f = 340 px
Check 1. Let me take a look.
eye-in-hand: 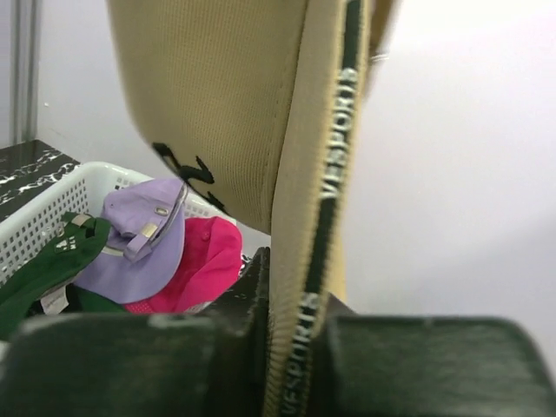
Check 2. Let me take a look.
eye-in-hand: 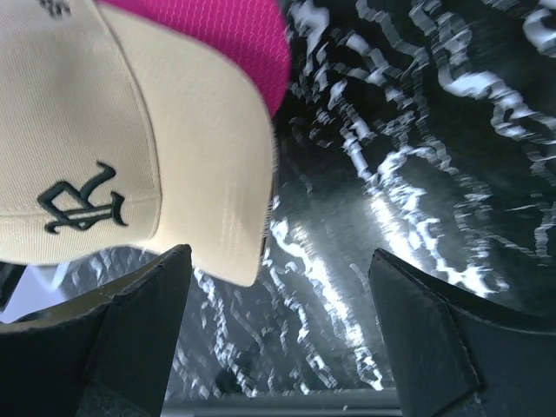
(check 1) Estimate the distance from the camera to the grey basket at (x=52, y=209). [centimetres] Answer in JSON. {"value_cm": 46.3}
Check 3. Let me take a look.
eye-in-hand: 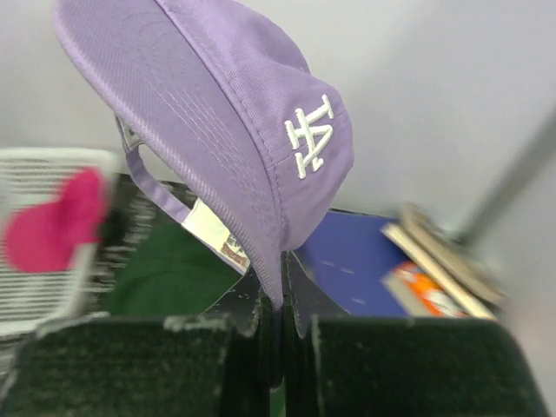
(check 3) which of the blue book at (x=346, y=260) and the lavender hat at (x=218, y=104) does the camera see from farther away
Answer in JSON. {"value": "blue book"}
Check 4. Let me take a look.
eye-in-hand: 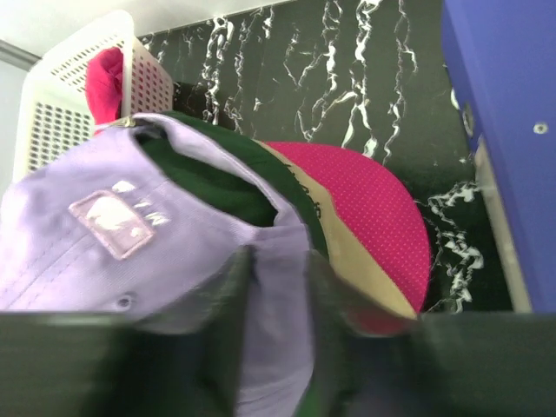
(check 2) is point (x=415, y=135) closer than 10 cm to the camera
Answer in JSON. {"value": false}
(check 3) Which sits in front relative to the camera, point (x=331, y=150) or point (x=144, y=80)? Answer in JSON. {"value": "point (x=144, y=80)"}
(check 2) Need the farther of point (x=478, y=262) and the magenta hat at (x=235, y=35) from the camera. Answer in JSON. {"value": "point (x=478, y=262)"}
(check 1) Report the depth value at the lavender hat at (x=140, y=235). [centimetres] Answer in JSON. {"value_cm": 47.5}
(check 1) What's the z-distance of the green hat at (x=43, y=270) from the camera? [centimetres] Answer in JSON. {"value_cm": 40.7}
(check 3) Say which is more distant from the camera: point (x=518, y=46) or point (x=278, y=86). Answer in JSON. {"value": "point (x=518, y=46)"}
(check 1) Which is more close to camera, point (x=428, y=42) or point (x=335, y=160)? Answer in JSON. {"value": "point (x=335, y=160)"}
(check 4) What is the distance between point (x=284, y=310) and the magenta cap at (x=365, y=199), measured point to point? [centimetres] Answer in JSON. {"value_cm": 9.4}
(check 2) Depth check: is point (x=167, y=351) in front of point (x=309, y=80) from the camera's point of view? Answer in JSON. {"value": true}
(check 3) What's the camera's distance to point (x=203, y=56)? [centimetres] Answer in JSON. {"value_cm": 11.5}
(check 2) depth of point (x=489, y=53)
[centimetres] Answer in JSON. {"value_cm": 22.6}
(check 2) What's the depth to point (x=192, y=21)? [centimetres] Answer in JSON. {"value_cm": 18.7}
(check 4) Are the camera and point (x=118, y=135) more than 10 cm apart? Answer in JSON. {"value": true}
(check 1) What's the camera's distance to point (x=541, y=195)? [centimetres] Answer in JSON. {"value_cm": 50.9}
